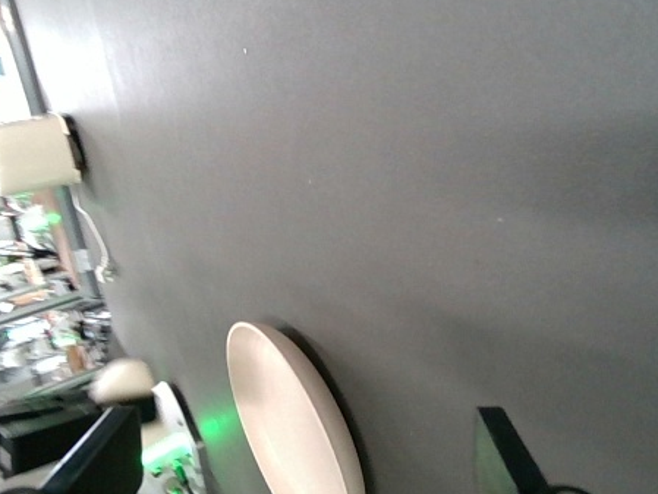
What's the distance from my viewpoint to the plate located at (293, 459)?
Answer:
Approximately 488 millimeters.
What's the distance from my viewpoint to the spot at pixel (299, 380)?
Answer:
Approximately 382 millimeters.
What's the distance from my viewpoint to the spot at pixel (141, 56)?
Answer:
Approximately 555 millimeters.
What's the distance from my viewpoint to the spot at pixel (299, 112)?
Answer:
Approximately 326 millimeters.
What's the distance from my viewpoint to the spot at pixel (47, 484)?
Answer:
Approximately 120 millimeters.
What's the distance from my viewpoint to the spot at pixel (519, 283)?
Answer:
Approximately 221 millimeters.
